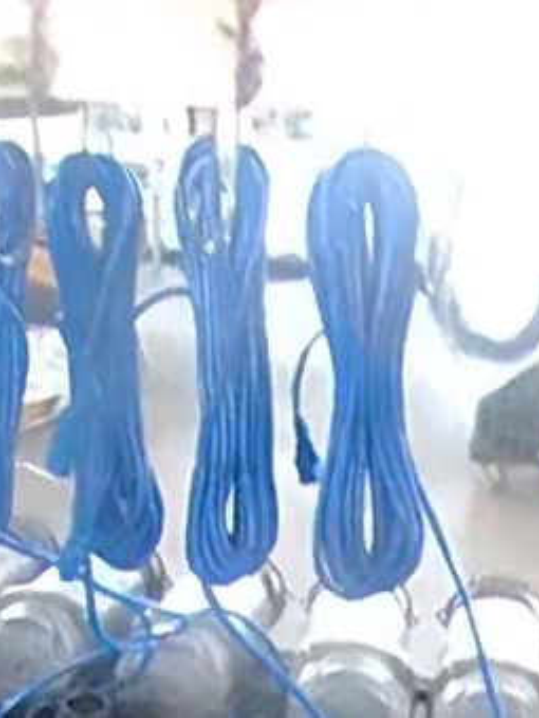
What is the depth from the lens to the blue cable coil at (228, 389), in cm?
97.2
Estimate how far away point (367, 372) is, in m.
0.92
